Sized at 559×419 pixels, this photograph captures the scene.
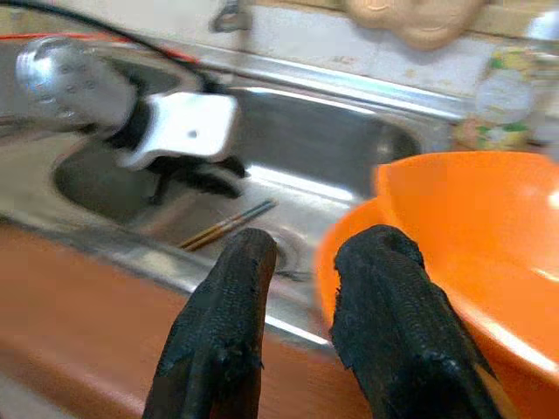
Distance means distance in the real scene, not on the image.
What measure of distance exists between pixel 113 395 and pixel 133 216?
33.7 cm

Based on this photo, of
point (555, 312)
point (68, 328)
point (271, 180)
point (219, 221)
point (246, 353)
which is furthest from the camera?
point (271, 180)

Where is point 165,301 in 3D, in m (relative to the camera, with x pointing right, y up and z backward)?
(-0.065, -0.054, -0.201)

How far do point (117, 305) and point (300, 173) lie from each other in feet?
1.407

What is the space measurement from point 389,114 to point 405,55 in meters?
0.111

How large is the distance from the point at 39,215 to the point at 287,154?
39.5 cm

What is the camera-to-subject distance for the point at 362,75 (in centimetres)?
57.3

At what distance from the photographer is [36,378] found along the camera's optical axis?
162 mm

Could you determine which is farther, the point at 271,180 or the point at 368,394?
the point at 271,180

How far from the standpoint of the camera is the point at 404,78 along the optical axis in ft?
1.807

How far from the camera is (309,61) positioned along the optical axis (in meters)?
0.597

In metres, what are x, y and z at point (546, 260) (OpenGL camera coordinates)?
(0.174, -0.035, -0.228)

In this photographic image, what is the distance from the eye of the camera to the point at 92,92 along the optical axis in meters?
0.243

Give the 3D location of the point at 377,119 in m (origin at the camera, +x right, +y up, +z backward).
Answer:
(0.141, 0.125, -0.502)

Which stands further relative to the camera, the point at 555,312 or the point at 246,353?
the point at 555,312

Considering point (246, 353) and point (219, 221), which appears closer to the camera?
point (246, 353)

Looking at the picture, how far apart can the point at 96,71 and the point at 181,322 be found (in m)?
0.238

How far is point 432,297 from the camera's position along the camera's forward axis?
66mm

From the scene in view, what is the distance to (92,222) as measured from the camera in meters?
0.248

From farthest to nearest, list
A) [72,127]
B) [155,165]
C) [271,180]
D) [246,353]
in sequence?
[271,180] → [155,165] → [72,127] → [246,353]

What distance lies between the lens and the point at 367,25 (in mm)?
528

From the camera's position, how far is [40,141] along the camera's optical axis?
1.103ft

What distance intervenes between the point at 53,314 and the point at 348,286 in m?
0.172
